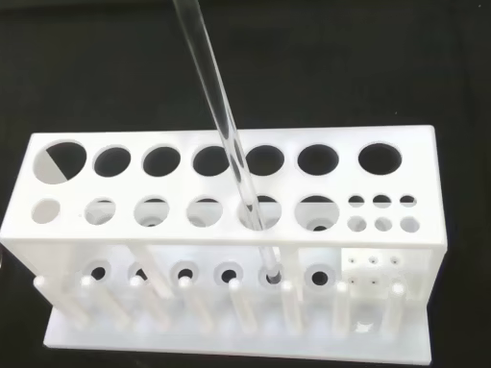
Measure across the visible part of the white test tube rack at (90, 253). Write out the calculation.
True size ≈ 22.4 cm
Opposite edges: (5, 245), (446, 245)
Size in the image = 446 − 5 = 441 px
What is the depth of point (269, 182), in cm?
30.4
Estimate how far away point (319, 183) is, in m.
0.30
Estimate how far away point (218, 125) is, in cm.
24.6
